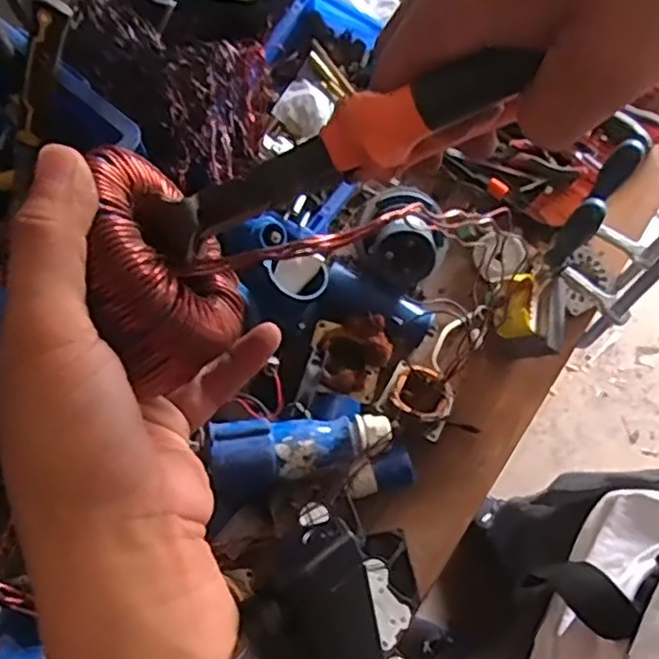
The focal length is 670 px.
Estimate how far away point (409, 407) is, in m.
0.72
